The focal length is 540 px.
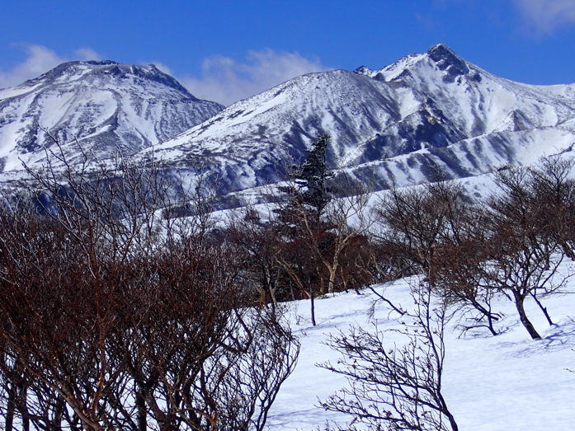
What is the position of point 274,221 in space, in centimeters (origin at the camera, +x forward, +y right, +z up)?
(3928, -99, -42)

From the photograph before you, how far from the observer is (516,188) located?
3232cm

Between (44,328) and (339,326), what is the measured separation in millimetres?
21375

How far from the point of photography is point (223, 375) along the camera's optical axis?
732 centimetres

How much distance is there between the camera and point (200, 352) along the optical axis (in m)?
6.96

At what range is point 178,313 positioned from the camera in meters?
6.87

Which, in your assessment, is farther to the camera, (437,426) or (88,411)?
(437,426)

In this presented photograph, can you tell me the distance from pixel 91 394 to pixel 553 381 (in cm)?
1204

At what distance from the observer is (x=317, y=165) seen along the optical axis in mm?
40737

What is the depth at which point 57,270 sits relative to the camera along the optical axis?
20.8 ft

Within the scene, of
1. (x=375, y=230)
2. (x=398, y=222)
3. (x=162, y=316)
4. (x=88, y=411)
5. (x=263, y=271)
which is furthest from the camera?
(x=375, y=230)

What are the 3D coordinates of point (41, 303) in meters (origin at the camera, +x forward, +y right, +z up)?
(5.91, -2.75, -0.99)

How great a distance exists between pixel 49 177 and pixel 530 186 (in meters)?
42.0

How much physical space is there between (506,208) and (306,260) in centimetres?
1328

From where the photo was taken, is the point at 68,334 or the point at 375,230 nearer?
the point at 68,334

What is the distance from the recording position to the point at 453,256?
18251mm

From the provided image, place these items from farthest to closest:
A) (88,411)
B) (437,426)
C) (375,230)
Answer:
1. (375,230)
2. (437,426)
3. (88,411)

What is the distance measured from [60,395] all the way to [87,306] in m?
1.47

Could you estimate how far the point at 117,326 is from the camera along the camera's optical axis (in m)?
6.08

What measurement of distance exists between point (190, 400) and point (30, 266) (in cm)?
261

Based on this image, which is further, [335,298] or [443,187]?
[443,187]

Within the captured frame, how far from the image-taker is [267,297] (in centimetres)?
3286

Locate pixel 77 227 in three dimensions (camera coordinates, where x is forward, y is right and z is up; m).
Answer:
(5.31, -2.11, -0.13)
